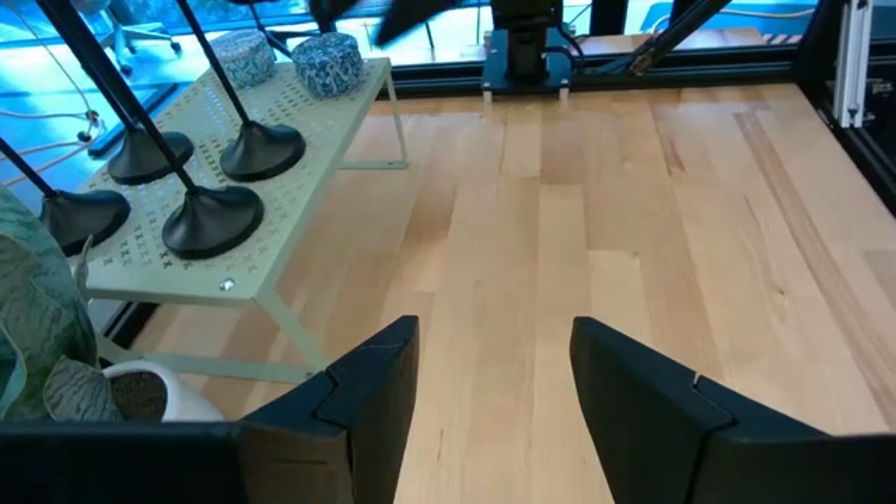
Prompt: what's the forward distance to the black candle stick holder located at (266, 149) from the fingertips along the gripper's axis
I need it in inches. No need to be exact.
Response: 10

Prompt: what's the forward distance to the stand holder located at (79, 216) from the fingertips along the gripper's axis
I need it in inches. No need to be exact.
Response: 8

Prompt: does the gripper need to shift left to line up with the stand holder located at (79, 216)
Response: Yes

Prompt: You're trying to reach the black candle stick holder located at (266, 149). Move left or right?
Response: left

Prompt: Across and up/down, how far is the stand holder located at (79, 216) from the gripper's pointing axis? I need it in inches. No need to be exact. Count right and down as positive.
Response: (-11, 1)

